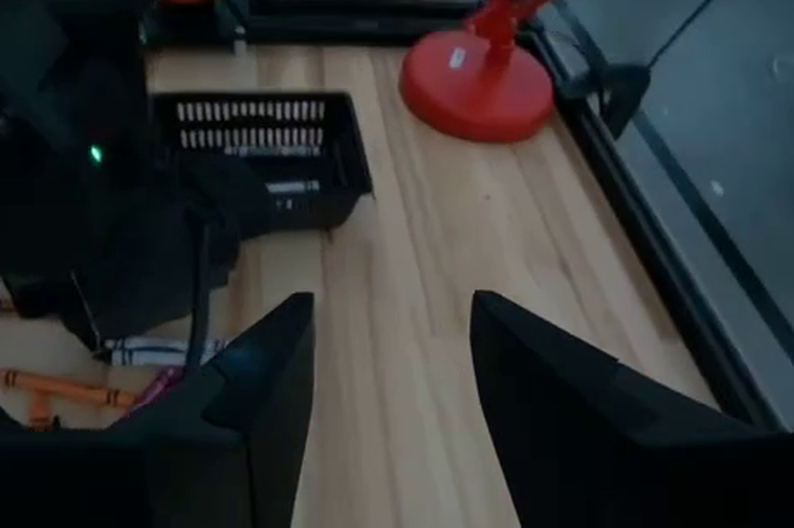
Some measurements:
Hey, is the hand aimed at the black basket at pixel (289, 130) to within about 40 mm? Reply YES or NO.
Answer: NO.
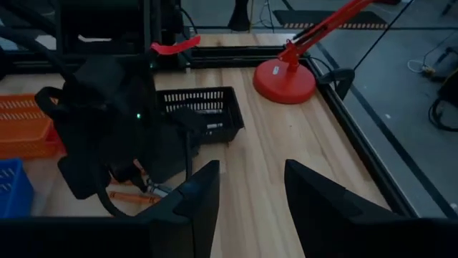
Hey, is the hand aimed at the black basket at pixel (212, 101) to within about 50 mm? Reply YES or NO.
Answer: NO.
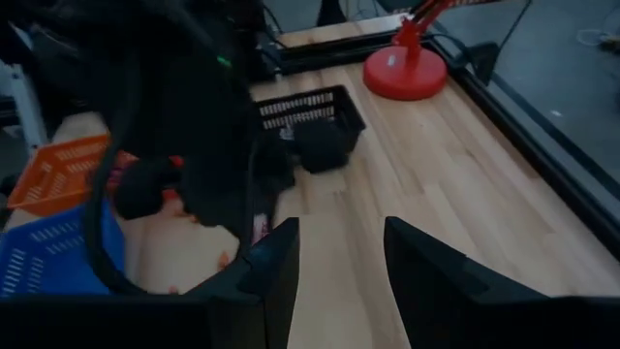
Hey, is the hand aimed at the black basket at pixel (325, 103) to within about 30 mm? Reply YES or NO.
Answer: YES.
